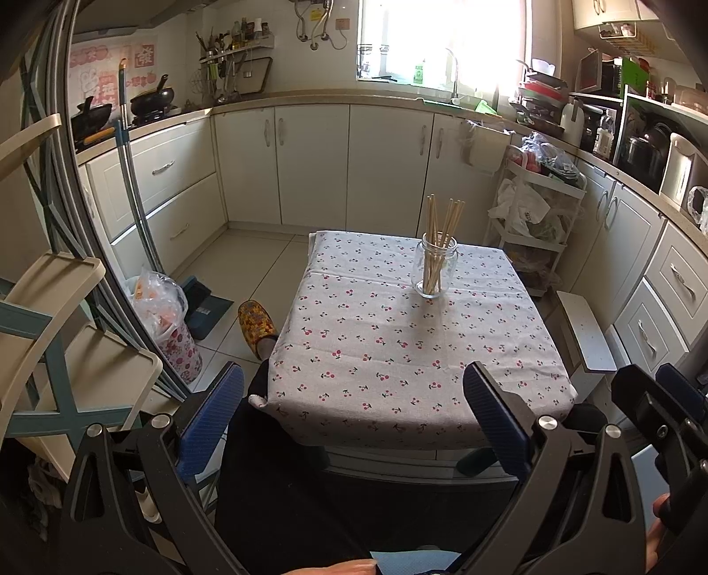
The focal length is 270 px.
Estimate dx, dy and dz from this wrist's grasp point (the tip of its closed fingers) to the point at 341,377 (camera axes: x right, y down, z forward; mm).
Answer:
(-16, 97, 258)

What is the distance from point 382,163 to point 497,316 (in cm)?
94.3

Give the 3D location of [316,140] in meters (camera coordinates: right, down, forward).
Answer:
(-0.169, -0.699, 1.154)

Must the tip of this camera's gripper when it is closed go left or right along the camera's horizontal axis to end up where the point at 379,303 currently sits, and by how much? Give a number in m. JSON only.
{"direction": "right", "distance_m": 0.053}

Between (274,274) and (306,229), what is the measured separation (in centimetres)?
35.7

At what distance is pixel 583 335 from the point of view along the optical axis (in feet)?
2.188

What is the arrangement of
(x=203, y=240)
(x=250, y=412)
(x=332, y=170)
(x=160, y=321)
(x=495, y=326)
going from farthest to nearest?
(x=203, y=240) > (x=332, y=170) > (x=160, y=321) > (x=495, y=326) > (x=250, y=412)

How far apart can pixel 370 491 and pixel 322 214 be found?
4.172 ft

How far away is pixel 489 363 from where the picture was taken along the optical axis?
411mm

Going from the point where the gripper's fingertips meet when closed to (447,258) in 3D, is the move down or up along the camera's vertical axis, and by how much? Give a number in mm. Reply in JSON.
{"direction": "up", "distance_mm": 90}

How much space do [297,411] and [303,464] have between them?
10.0cm

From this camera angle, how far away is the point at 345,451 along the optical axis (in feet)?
2.199

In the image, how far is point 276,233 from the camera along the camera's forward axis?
5.091 feet

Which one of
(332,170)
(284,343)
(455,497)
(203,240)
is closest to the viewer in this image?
(284,343)

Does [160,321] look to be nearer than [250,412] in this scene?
No

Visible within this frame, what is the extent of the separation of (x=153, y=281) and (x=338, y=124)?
0.998 metres

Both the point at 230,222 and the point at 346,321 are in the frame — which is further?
the point at 230,222

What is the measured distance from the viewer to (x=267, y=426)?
0.364 m

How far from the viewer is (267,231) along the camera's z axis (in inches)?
60.81

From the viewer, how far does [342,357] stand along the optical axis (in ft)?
1.369

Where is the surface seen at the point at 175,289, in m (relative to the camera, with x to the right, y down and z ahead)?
(-0.536, 0.004, 0.703)

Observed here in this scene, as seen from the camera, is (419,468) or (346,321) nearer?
(346,321)

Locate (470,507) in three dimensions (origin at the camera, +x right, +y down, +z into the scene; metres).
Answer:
(0.323, 0.602, 0.511)

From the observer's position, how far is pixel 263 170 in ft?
4.245

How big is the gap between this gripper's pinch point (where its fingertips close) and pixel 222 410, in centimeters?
6.6

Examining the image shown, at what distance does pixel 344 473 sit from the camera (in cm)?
62.2

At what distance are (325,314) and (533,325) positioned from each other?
0.429 m
